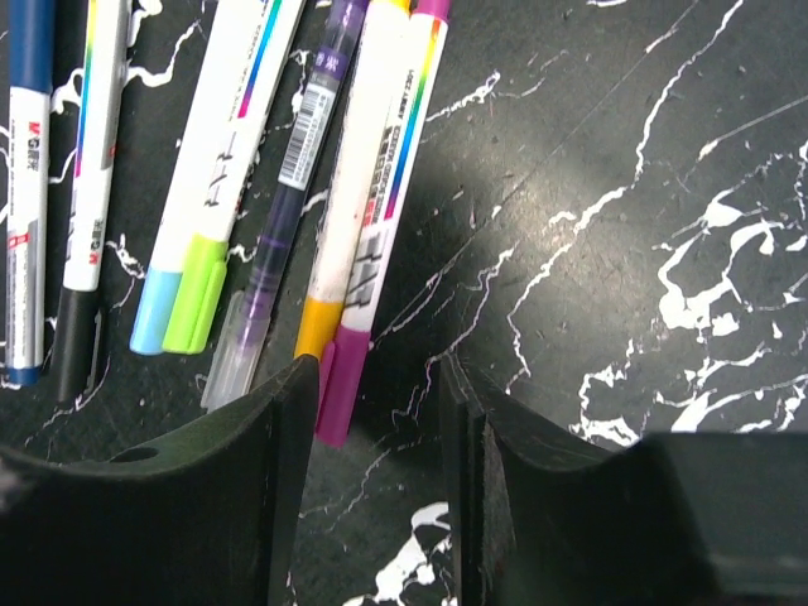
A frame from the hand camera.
Query: Say whether the pink cap is less than 10 millimeters from the pincer tips.
Result: No.
